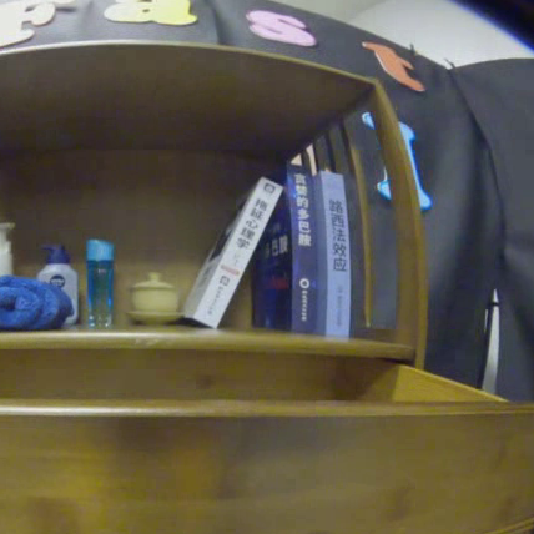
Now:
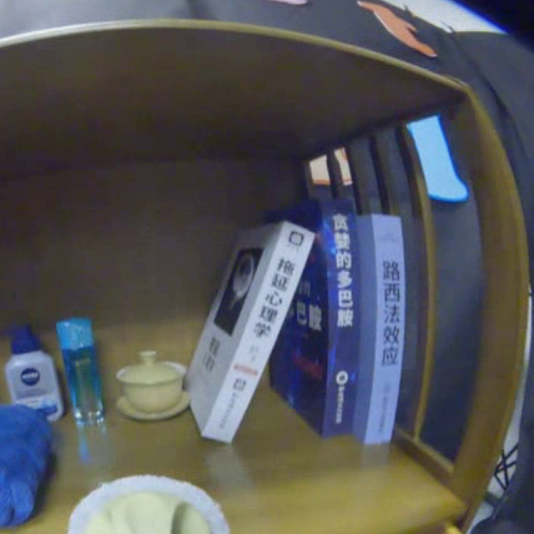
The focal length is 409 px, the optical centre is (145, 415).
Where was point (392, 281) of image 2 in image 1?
[337, 213]
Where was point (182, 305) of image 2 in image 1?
[186, 252]
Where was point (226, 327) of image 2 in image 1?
[217, 255]
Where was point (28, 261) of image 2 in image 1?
[70, 207]
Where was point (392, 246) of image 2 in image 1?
[336, 191]
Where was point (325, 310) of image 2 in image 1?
[290, 236]
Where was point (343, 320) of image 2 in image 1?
[303, 241]
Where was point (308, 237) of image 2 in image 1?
[278, 188]
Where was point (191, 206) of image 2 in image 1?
[200, 184]
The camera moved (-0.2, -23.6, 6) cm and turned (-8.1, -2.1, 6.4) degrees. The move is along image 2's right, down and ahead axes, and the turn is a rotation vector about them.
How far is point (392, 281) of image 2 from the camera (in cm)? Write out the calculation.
Same point in image 1: (337, 213)
Lens distortion: too large to triangulate
Depth ~ 29.9 cm
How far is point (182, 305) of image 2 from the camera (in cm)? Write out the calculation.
Same point in image 1: (186, 252)
Lens distortion: too large to triangulate
Depth ~ 51.6 cm
